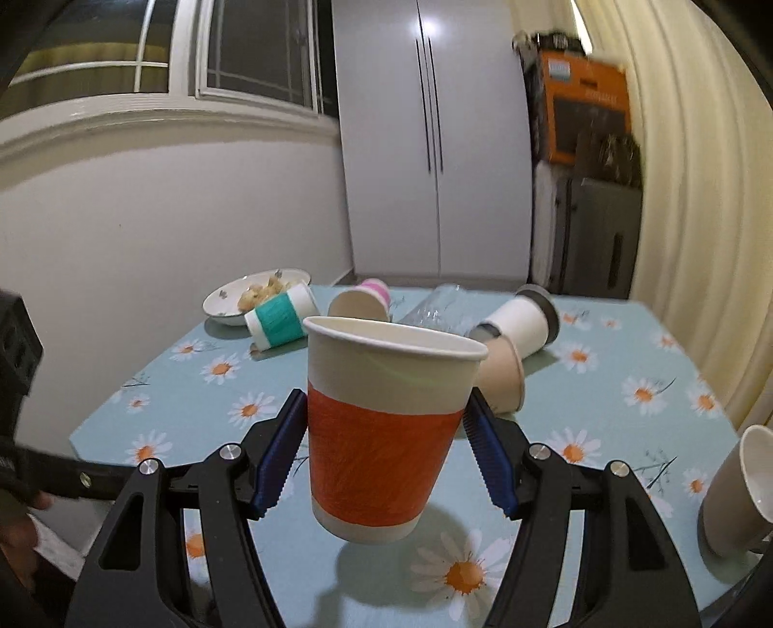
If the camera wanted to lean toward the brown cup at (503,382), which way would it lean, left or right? right
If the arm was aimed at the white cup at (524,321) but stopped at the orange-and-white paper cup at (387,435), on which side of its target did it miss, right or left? left
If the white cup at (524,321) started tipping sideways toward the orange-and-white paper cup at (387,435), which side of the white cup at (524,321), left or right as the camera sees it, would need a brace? left
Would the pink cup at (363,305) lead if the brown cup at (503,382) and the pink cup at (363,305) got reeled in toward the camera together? no
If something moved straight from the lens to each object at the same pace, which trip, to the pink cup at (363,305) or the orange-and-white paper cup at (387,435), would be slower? the pink cup
